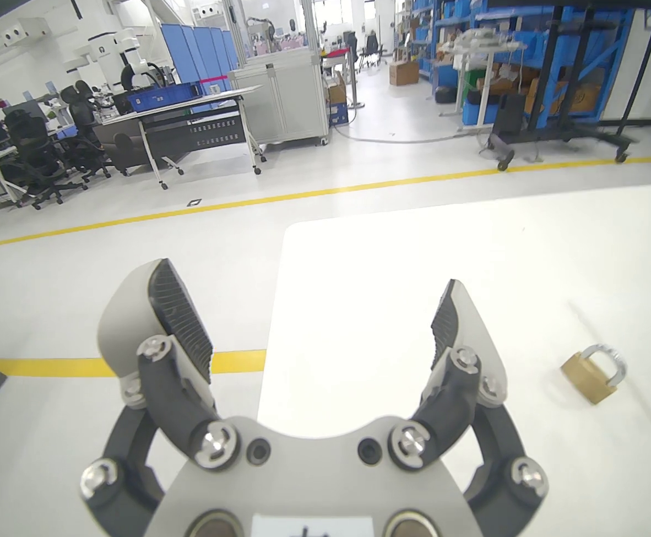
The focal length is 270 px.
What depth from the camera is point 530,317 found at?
32.0 cm

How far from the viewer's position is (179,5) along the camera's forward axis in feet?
14.79

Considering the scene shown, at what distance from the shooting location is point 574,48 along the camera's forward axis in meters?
1.88

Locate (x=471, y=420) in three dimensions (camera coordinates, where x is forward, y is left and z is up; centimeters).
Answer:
(7.0, -4.0, -4.2)

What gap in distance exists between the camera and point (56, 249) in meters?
2.08

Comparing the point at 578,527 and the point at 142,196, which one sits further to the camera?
the point at 142,196

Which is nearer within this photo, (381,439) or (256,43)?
(381,439)

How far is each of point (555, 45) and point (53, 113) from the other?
5.47 metres

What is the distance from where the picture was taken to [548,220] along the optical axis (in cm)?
44.5

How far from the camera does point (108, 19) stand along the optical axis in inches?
141.17

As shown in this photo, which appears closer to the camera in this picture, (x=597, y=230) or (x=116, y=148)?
(x=597, y=230)

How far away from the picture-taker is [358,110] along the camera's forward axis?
394.6cm

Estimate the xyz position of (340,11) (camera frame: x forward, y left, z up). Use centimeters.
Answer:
(542.9, -32.9, 555.4)

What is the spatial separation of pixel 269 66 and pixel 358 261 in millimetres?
2986

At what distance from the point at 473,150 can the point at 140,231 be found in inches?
116.78

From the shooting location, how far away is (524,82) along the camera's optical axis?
2.44 meters

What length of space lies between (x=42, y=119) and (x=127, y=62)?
4.237 feet

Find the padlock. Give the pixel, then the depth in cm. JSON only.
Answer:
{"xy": [587, 378], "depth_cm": 24.2}
